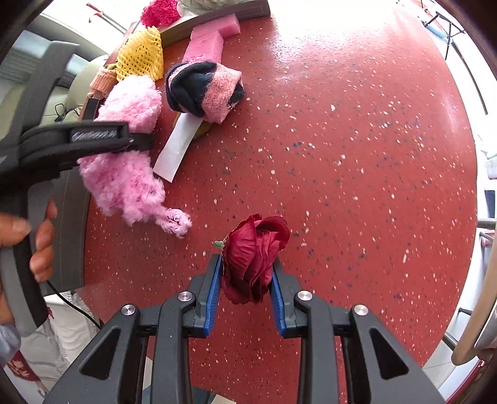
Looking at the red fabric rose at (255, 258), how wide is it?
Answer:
2.8 cm
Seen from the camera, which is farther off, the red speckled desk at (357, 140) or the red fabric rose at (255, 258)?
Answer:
The red speckled desk
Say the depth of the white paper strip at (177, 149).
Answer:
17.4 cm
